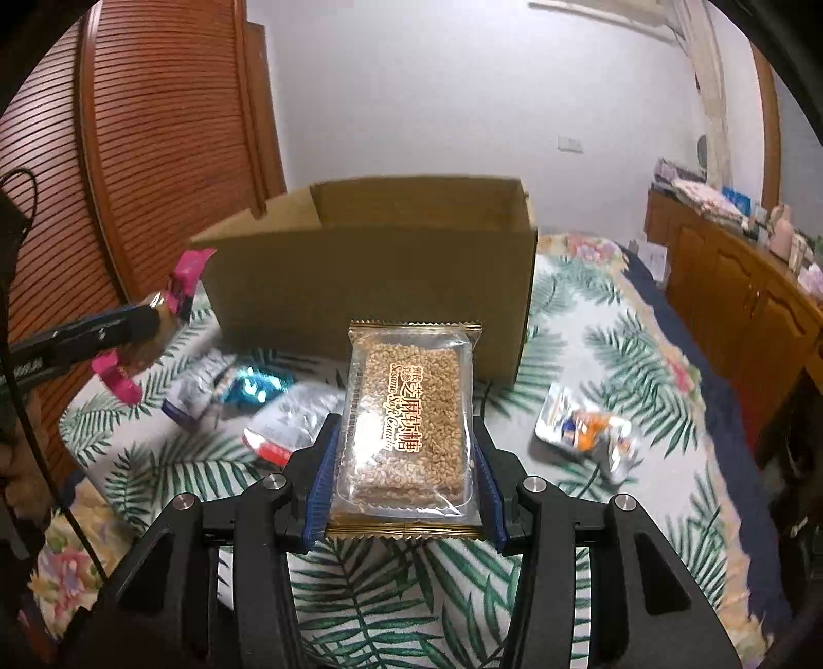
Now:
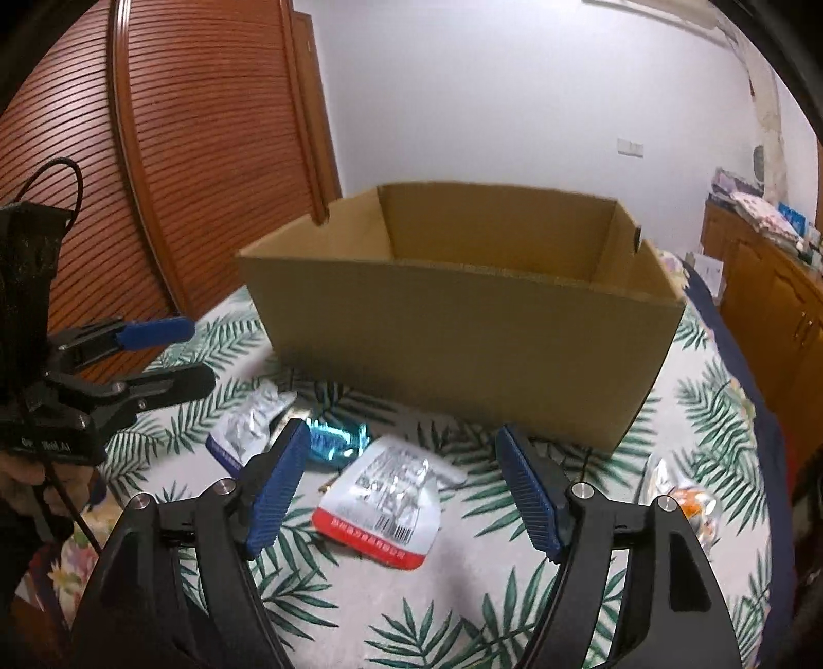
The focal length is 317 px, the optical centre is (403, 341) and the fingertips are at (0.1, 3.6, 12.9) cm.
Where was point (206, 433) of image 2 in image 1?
[162, 399]
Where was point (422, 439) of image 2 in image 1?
[340, 382]
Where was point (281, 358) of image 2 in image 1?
[226, 332]
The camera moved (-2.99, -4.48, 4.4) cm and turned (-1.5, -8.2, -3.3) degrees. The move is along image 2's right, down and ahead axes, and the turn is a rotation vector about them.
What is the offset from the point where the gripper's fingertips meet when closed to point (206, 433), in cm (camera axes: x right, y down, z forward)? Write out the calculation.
Match in image 1: (162, 399)
Lens distortion: too large to triangulate
Estimated depth: about 23.9 cm
Right of the camera: about -18.0 cm
Down from the camera: about 8.3 cm
Offset = (right, down, depth) - fingertips = (-18.0, 8.3, 23.9) - (0.1, 3.6, 12.9) = (-18.1, 4.7, 11.0) cm
Would the fingertips close on that exact spot? no
